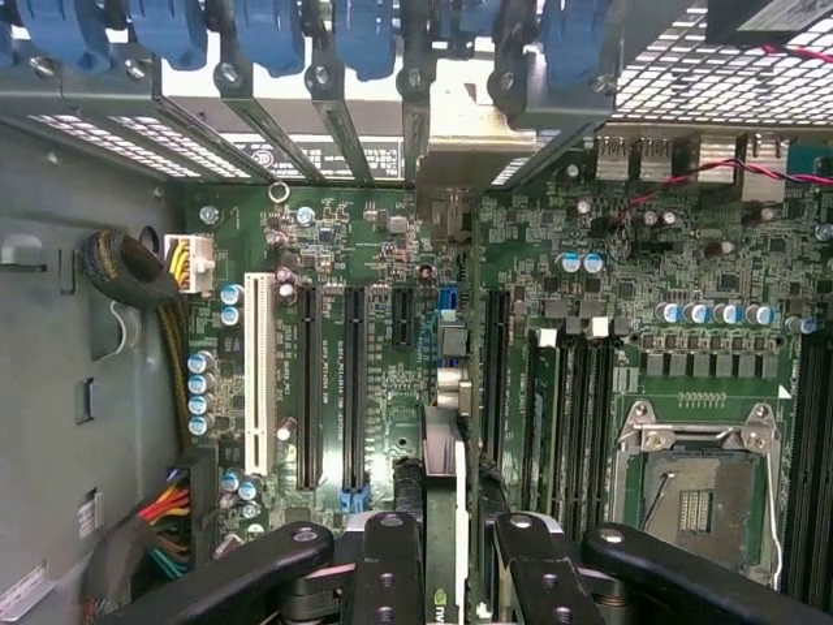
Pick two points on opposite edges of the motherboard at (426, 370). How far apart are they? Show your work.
True span: about 27.1 cm
Edge pixels: (189, 362), (798, 385)
Span in pixels = sqrt((798 - 189)^2 + (385 - 362)^2) = 609 px
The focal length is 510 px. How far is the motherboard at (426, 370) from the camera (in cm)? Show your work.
Distance = focal length * true span / span in pixels = 510 * 27.1 / 609 = 22.7 cm
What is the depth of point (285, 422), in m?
0.23
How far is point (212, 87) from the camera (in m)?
0.12
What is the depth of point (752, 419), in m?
0.23
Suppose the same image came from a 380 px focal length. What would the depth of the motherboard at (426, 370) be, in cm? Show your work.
Distance = focal length * true span / span in pixels = 380 * 27.1 / 609 = 16.9 cm
